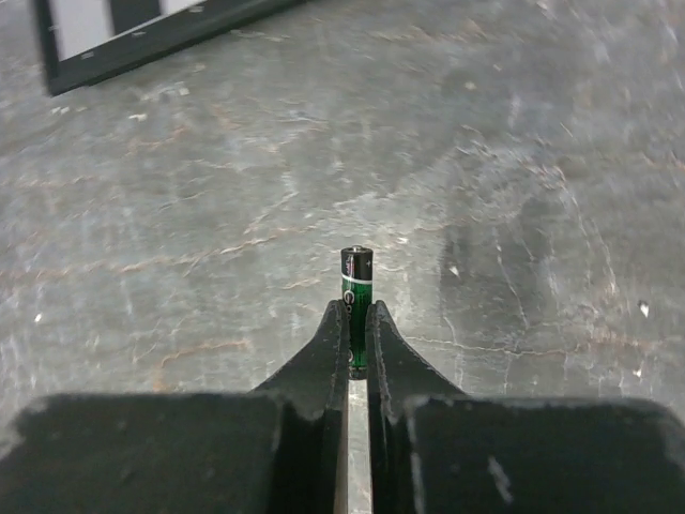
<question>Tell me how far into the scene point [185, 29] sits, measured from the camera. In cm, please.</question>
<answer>21.5 centimeters</answer>
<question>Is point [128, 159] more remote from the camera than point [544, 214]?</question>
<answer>yes</answer>
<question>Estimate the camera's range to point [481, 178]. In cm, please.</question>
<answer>18.6 centimeters</answer>
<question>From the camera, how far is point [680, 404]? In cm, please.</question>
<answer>16.3 centimeters</answer>
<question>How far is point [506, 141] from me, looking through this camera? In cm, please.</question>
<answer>18.1 centimeters</answer>
